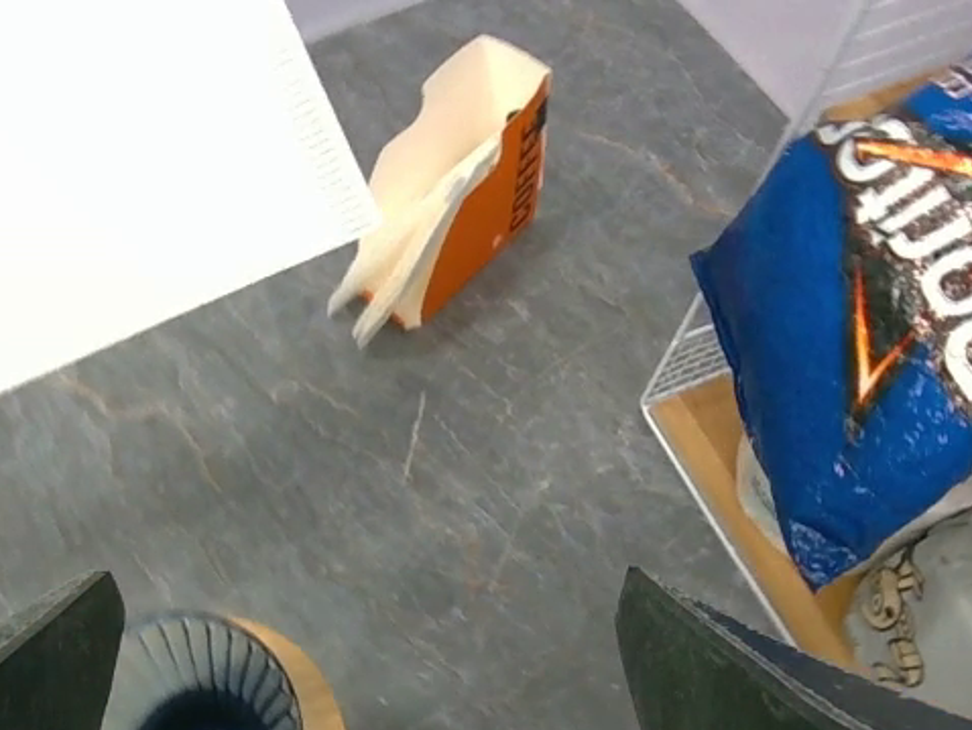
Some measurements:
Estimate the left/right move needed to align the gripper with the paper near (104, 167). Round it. Probably 5 centimeters left.
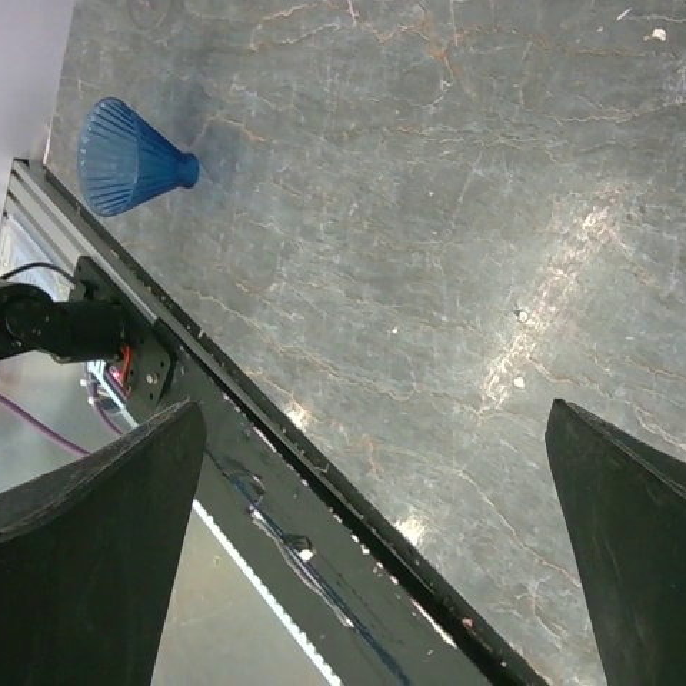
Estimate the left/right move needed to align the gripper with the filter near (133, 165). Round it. Probably 19 centimeters left.
